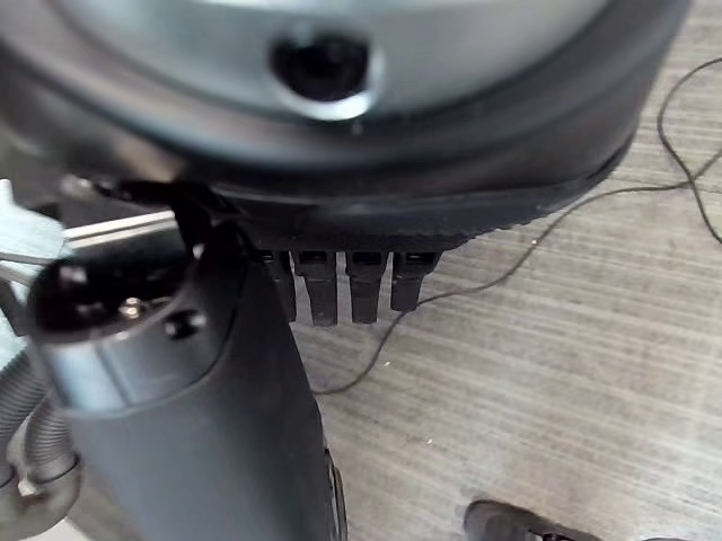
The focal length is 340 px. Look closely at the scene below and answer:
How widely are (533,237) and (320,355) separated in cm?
45.9

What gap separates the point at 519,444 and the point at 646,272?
0.328 meters

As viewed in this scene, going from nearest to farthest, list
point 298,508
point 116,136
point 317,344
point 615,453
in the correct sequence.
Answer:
point 116,136, point 298,508, point 615,453, point 317,344

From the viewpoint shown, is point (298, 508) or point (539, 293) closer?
point (298, 508)

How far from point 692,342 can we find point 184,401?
661mm

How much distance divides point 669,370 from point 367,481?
1.687ft

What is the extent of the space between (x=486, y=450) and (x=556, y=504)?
116mm

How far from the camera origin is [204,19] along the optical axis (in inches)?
1.56

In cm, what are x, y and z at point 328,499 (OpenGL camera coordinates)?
(-0.8, -5.4, -8.5)

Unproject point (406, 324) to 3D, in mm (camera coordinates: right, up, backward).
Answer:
(88, -80, -642)

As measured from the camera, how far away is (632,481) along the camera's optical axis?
48.3 cm

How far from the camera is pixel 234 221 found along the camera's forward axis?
0.204ft

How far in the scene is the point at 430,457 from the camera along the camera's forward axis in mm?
591

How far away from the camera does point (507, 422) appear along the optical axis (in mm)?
552

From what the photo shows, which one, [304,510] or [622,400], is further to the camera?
[622,400]

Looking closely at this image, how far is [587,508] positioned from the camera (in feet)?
1.632

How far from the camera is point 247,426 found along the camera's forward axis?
55 millimetres

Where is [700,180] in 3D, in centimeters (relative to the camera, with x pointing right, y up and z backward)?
(50.6, 15.1, -50.1)

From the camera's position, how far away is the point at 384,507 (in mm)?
610

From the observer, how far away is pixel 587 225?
1.803 ft

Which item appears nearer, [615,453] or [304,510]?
[304,510]

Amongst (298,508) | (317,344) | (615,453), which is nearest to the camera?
(298,508)

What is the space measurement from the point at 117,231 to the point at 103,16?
0.026m
